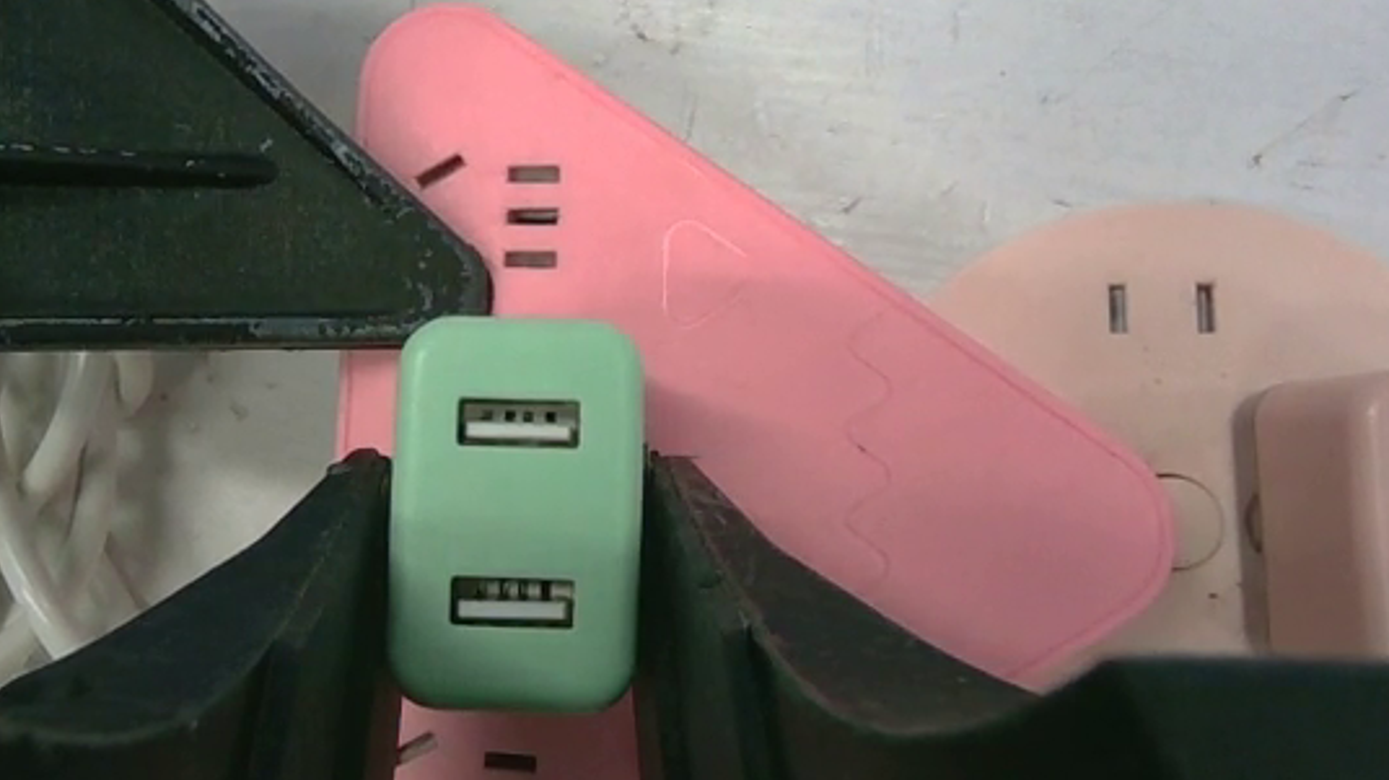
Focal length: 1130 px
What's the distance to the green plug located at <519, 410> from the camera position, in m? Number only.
0.116

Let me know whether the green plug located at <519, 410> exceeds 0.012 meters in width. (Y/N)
Y

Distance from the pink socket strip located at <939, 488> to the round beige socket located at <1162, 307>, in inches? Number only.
2.6

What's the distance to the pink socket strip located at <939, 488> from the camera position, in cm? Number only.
14.8

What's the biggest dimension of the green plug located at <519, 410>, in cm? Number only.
3.9

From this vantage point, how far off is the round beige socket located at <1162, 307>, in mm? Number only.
185

